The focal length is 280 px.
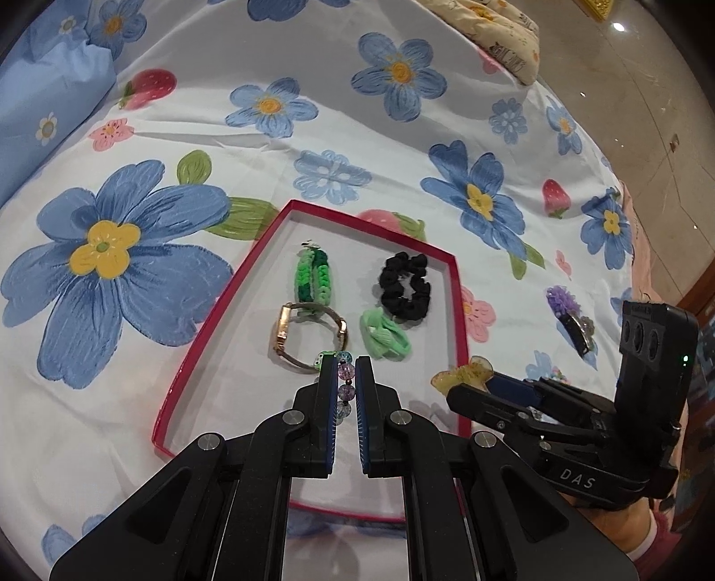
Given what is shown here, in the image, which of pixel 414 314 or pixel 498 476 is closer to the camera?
pixel 498 476

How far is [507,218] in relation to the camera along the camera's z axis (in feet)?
1.67

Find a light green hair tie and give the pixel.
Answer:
(384, 334)

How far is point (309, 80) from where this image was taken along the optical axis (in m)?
0.35

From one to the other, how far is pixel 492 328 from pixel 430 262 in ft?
0.38

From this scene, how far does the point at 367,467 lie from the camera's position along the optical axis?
6.6 cm

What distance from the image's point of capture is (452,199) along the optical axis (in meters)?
0.45

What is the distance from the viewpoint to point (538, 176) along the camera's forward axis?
0.51 metres

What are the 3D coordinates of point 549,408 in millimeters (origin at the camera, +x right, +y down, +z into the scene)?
(148, 82, 145)

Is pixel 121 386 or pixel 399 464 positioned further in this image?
pixel 121 386

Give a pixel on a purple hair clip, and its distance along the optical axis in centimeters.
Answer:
(572,309), 38.3 centimeters

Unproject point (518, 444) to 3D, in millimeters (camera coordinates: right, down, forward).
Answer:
(88, 76, 104)

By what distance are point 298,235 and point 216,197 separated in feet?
0.35

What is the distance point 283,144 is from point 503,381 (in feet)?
1.28

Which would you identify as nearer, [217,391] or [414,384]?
[217,391]

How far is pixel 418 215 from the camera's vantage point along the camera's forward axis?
0.38m

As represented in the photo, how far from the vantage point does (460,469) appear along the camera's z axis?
2.44 inches

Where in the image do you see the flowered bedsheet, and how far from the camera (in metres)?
[313,111], 0.377 metres

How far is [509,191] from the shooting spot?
52.9cm

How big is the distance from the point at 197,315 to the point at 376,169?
344 millimetres
